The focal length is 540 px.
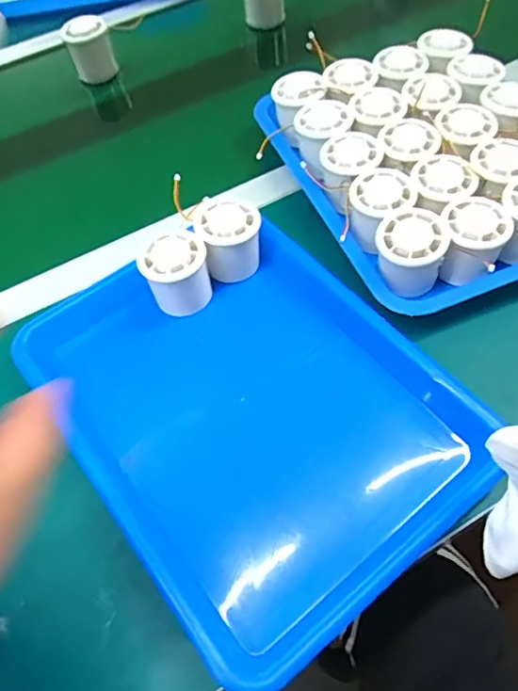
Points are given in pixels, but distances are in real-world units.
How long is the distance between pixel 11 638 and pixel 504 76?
26.46 inches

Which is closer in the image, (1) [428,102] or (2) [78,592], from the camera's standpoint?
(2) [78,592]

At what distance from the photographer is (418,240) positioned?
0.432m

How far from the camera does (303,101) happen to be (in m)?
0.539

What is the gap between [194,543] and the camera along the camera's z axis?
1.634 feet

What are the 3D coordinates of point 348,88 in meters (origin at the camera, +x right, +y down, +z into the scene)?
(0.092, -0.265, 0.552)

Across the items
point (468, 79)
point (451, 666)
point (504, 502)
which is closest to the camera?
point (504, 502)

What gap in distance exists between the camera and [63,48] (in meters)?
0.671

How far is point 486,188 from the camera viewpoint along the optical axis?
48.1 cm

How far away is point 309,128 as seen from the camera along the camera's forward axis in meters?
0.525

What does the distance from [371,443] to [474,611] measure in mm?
225

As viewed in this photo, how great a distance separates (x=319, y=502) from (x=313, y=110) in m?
0.370

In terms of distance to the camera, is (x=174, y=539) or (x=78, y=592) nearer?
(x=78, y=592)

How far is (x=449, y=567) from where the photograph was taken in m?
0.561

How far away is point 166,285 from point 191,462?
17.7cm

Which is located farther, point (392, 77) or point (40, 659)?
point (392, 77)

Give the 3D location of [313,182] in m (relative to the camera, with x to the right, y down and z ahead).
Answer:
(0.051, -0.154, 0.506)

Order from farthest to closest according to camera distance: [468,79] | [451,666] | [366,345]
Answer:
[468,79] > [451,666] > [366,345]

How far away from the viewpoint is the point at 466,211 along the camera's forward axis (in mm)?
449

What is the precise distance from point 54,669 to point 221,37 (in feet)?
2.489

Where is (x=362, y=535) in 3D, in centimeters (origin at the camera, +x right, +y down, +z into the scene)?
(8.3, 15.3, 43.1)

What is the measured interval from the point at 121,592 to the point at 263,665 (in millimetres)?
111

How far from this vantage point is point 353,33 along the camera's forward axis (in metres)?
0.908
